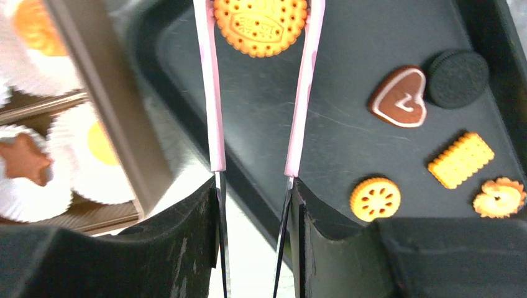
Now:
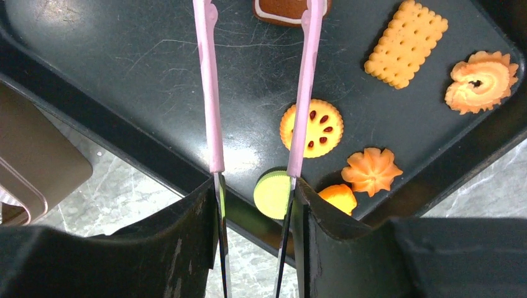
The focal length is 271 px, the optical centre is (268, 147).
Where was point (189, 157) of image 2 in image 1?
[268, 195]
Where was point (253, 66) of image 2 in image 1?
[350, 142]
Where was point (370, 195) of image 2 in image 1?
hidden
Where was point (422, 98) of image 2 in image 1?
[458, 197]
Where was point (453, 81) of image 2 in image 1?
[483, 192]
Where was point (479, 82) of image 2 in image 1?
[499, 198]
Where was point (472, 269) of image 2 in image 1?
on the gripper
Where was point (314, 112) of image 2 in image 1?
[383, 189]
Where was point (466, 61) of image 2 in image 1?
[495, 181]
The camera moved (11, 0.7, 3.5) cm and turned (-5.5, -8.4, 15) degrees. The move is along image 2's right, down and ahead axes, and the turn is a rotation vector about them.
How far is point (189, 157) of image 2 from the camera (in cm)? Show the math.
Match in image 1: (268, 195)
Lens distortion: small
Corrected for the turn = (268, 195) rotated by (5.5, 8.4, -15) degrees = (316, 162)
Parallax in x = 316 - 189 = 127 px
Pixels from centre = 316 - 268 = 48 px
Depth = (focal length * move right - pixels from centre * move ahead) / parallax = (271 * 11 - 48 * 3.5) / 127 = (2981 - 168) / 127 = 2813 / 127 = 22.1 cm
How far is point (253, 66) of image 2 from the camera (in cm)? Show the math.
Match in image 1: (350, 142)
Lens distortion: small
Corrected for the turn = (350, 142) rotated by (5.5, 8.4, -15) degrees = (388, 87)
Parallax in x = 388 - 253 = 135 px
Pixels from centre = 388 - 268 = 120 px
Depth = (focal length * move right - pixels from centre * move ahead) / parallax = (271 * 11 - 120 * 3.5) / 135 = (2981 - 420) / 135 = 2561 / 135 = 19.0 cm
